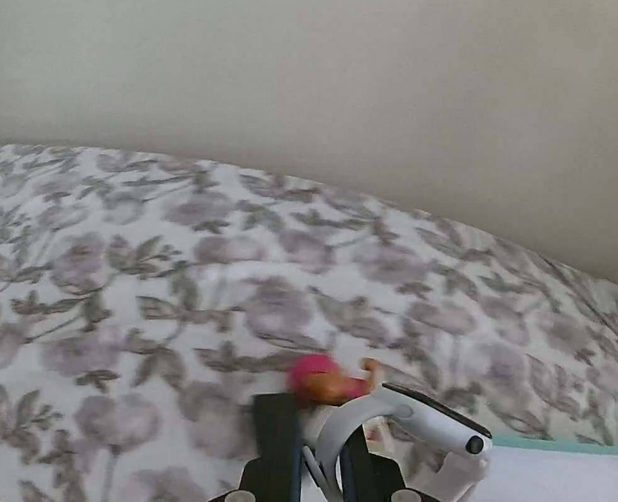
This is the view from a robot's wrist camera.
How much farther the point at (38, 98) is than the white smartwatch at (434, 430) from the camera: 35.3 cm.
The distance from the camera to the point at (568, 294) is 39.5 cm.
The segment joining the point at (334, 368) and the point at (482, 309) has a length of 18.7 cm.
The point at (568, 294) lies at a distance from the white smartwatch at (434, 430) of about 40.3 cm.
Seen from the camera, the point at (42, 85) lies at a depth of 44.5 cm.
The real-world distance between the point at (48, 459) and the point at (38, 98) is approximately 52.5 cm.
